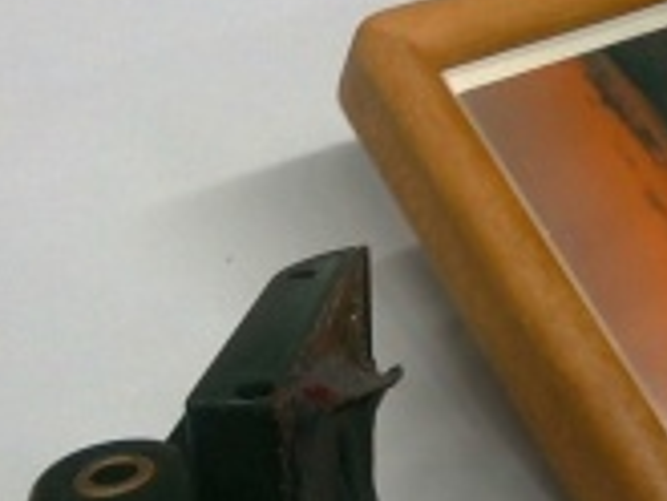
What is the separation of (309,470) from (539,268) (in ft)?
0.280

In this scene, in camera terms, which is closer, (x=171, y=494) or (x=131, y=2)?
(x=171, y=494)

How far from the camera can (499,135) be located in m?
0.167

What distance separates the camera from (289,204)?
0.221 m

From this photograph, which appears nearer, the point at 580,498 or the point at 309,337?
the point at 309,337

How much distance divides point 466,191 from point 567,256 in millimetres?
23

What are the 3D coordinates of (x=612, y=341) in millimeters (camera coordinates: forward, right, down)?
(152, 50, 16)

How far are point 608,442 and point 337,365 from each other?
0.073m

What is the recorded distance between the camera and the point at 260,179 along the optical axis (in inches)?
8.86

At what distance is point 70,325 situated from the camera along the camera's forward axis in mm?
195

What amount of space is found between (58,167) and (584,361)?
0.449 ft

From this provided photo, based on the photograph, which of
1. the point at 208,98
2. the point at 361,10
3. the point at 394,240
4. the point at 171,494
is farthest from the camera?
the point at 361,10

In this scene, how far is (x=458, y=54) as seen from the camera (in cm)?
17.2

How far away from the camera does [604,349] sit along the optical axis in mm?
148

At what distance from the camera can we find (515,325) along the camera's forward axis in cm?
15.1

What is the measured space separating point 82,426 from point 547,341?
0.304 feet

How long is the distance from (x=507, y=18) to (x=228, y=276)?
84mm

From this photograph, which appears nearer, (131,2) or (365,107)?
(365,107)

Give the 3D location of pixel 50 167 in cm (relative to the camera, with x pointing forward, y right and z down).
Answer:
(22.3, -6.5, -1.9)

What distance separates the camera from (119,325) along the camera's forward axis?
19.6 centimetres

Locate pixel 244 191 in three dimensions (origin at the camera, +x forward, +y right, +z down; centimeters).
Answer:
(22.2, -2.0, -1.4)

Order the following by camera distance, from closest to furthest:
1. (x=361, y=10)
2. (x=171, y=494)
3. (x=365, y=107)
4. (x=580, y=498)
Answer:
(x=171, y=494) → (x=580, y=498) → (x=365, y=107) → (x=361, y=10)

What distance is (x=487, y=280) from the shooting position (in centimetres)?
15.4
